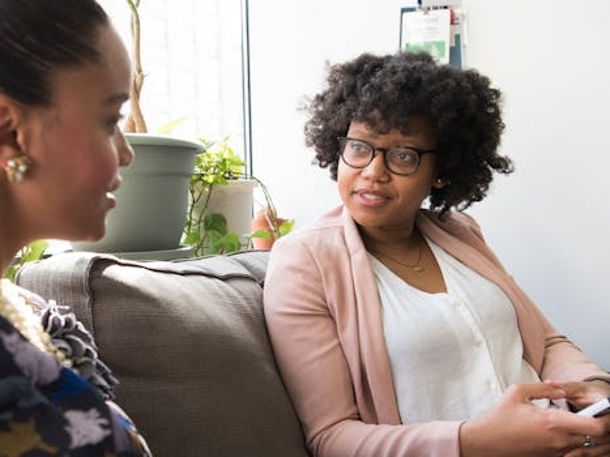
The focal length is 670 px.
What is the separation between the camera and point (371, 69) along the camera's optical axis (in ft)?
4.44

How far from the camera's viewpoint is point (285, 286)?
3.65 ft

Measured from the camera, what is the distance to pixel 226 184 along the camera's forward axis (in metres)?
1.59

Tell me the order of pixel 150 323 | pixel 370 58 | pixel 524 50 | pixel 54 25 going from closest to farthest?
pixel 54 25
pixel 150 323
pixel 370 58
pixel 524 50

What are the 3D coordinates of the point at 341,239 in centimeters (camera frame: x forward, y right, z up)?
(122, 6, -2)

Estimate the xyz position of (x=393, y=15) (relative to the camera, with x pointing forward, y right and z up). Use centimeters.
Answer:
(202, 26, 63)

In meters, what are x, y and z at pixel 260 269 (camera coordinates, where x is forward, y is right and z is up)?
(1.28, -0.09, -0.08)

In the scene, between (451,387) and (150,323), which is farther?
(451,387)

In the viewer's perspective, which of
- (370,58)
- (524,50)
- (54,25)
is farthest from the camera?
(524,50)

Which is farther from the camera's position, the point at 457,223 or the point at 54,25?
the point at 457,223

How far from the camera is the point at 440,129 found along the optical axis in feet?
4.24

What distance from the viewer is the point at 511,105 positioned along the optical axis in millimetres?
1905

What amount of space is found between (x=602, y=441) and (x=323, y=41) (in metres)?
1.47

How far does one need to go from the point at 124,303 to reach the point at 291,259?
1.18ft

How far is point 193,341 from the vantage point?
0.91 meters

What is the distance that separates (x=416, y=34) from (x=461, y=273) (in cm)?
92

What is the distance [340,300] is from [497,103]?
622 millimetres

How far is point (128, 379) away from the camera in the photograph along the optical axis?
83 centimetres

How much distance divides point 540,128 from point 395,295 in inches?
36.4

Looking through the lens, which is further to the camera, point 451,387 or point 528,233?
point 528,233

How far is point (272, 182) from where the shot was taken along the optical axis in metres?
2.31

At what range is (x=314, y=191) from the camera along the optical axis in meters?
2.23

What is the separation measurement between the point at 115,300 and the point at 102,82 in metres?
0.40
